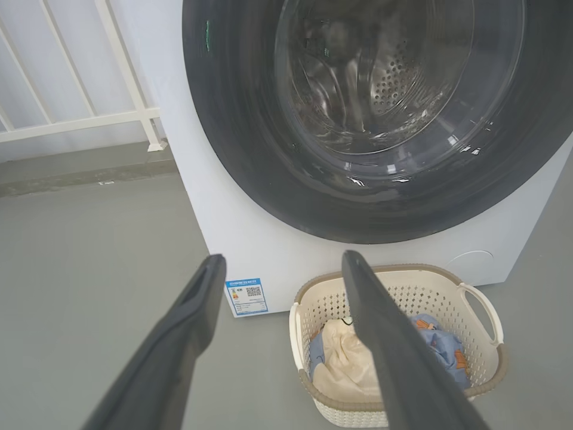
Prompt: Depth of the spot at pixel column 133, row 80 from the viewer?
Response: 96.7 cm.

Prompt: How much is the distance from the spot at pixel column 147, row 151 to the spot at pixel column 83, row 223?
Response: 35.8 cm.

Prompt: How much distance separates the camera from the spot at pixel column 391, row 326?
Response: 7.5 cm.

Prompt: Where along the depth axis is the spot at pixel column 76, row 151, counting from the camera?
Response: 119.0 cm.

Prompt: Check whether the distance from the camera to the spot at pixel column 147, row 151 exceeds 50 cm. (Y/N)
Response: Y.

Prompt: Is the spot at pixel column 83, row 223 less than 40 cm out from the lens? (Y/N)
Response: N.

